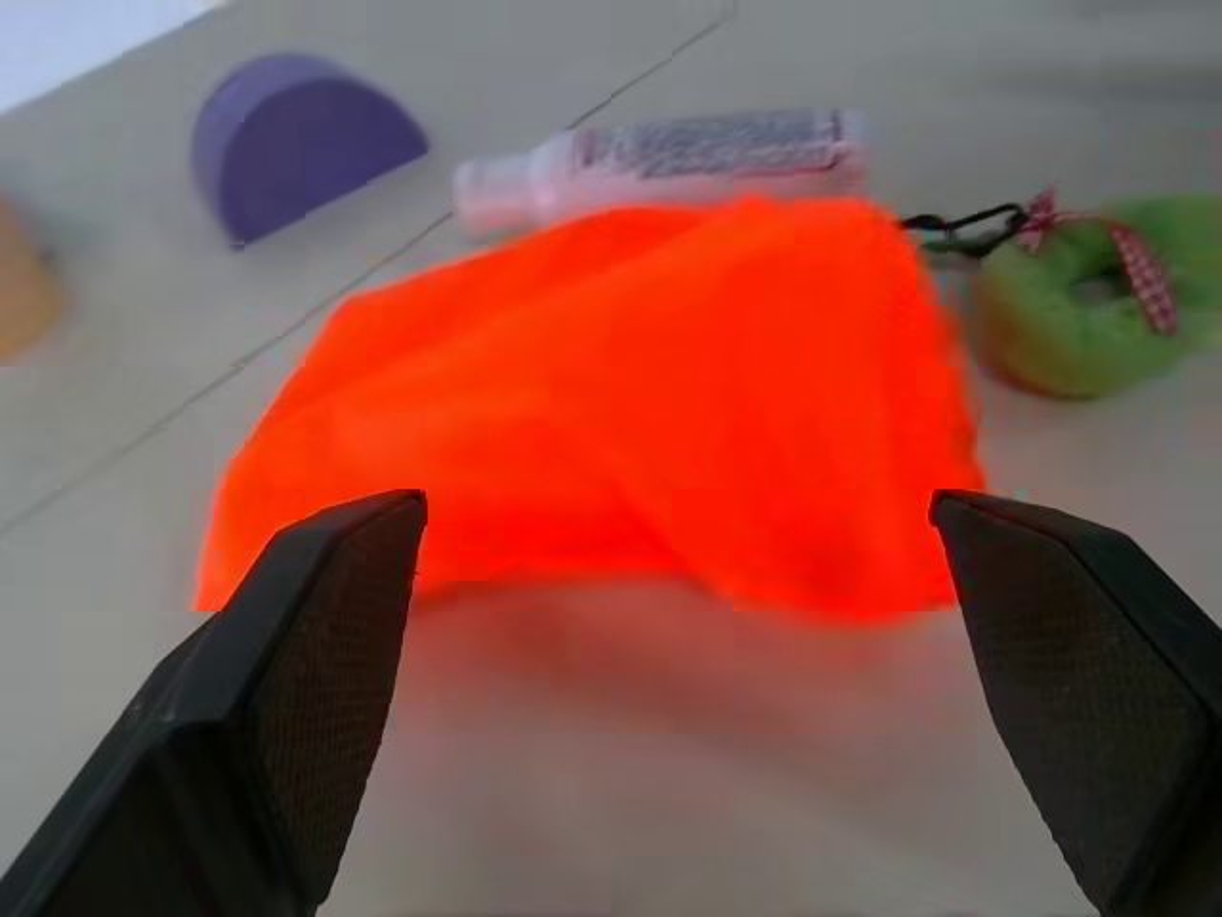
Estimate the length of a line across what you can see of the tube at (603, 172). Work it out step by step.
Actual size ≈ 14.1 cm
Edges: (454, 189), (864, 144)
Size in pixels = √((864 - 454)² + (189 - 144)²) = 412 px
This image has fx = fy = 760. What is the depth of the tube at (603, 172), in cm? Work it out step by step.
Depth = focal length × actual size / size in pixels = 760 × 14.1 / 412 = 26.0 cm
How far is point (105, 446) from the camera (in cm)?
26.5
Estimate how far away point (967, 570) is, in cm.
9.6
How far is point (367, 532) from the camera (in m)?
0.08
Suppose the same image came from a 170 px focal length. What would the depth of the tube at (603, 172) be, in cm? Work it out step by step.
Depth = focal length × actual size / size in pixels = 170 × 14.1 / 412 = 5.8 cm
